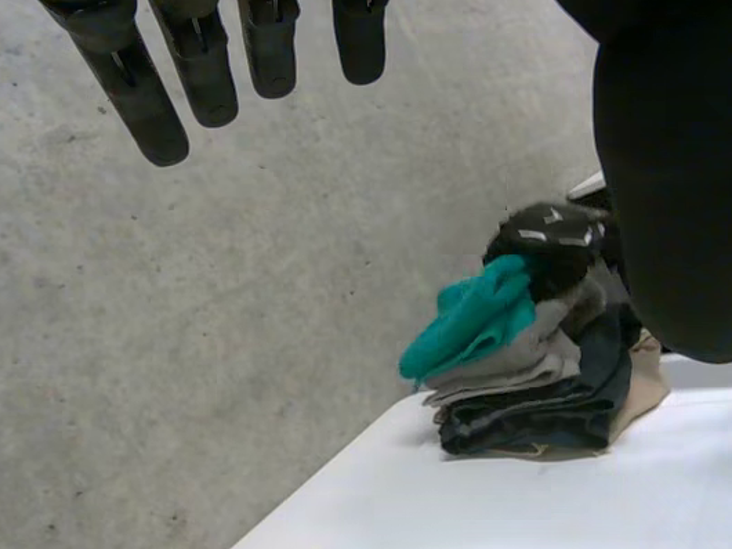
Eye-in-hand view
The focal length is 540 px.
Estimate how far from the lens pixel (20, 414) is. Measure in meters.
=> 0.59 meters
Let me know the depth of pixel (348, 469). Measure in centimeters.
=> 76 centimeters
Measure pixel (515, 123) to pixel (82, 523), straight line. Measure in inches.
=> 55 inches
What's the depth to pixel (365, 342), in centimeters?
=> 95 centimeters
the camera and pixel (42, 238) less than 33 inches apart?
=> yes
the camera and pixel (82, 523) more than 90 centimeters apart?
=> no
